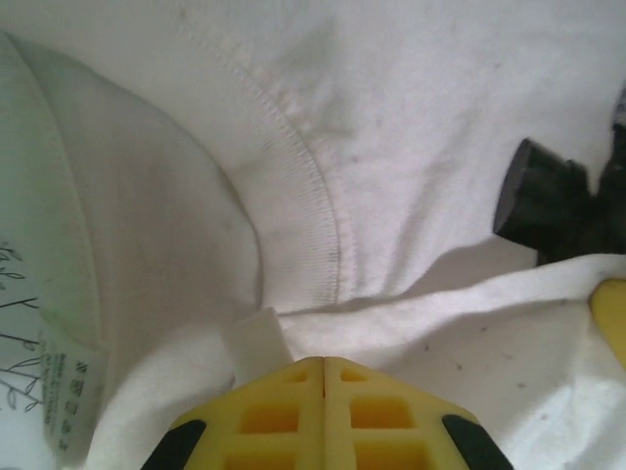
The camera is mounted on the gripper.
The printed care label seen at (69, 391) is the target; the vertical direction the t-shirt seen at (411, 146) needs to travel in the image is down.
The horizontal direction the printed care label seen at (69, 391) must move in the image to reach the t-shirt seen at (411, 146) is right.
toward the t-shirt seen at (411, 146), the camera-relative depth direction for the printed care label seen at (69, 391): farther
